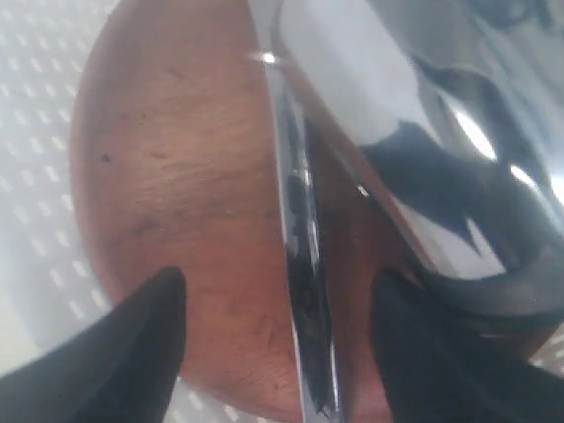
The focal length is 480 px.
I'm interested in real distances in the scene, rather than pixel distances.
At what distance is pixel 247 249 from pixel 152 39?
0.061 m

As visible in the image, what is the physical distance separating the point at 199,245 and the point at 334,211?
3.8 cm

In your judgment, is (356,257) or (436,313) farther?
(356,257)

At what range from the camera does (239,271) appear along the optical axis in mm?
129

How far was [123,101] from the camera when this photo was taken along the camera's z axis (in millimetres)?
128

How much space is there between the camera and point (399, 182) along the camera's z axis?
9.2 cm

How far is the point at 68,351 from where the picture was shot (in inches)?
3.04

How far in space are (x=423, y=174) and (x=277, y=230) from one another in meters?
0.049

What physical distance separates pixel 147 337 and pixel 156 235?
4.4cm

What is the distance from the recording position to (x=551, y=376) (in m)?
0.073

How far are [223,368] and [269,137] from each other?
6.2 cm

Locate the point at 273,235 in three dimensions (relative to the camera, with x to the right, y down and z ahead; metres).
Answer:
(-0.002, 0.006, 0.127)

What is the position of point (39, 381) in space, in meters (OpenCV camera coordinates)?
(-0.032, 0.023, 0.067)

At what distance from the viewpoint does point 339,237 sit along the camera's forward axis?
122 mm

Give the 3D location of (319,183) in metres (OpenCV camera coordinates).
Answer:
(0.009, -0.007, 0.121)

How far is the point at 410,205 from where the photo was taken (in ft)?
0.302

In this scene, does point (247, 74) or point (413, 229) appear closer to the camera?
point (413, 229)

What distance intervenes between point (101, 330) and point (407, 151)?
0.062m

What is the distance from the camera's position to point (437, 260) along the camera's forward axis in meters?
0.093

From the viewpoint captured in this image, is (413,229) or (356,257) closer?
(413,229)

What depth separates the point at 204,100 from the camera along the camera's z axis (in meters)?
0.130
